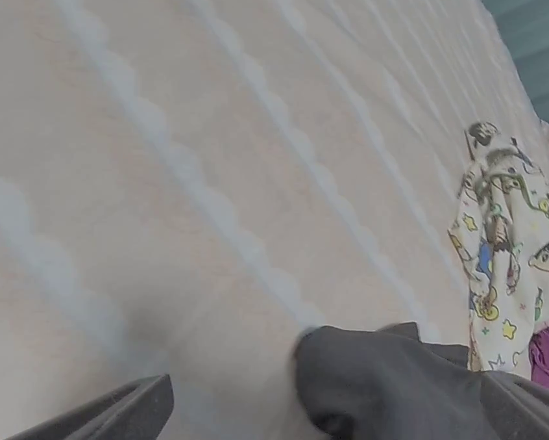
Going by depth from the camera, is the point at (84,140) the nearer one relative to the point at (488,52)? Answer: Yep
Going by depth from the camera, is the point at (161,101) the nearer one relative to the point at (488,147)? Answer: Yep
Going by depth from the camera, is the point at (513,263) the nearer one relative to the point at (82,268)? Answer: Nope
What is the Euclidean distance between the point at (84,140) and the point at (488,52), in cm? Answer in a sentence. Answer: The vector from the point at (84,140) to the point at (488,52) has a length of 88.3 cm.
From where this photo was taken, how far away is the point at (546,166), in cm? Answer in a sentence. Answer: From the lens, the point at (546,166) is about 78.3 cm away.
